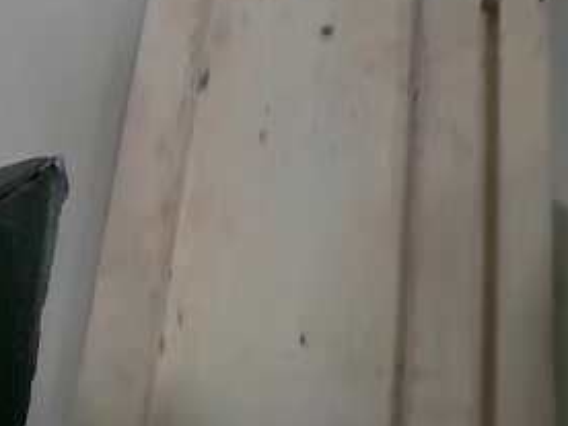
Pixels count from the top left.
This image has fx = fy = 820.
Q1. In this picture, how far from the camera is pixel 264,264? A rough figure will do. Don't use digits.
A1. One hundred nineteen millimetres

Q2. If I'm looking through this camera, how far away is pixel 130,219? A rough figure will do. Don't use digits.
A2. One hundred nineteen millimetres

Q3. How far back from the lens is pixel 420,161? A rough figure will do. Don't use digits.
A3. One hundred twenty millimetres

Q4. Pixel 97,282: more than 300 millimetres from the lens or not?
A4. No

Q5. is pixel 225,258 further away than 240 millimetres from cam
A5. No

Q6. Let me know the depth of pixel 488,223. A rough figure will do. Don't use digits.
A6. One hundred fifteen millimetres

Q7. Need depth of pixel 558,379 from the camera. A rough figure will do. Don't use digits.
A7. One hundred thirteen millimetres

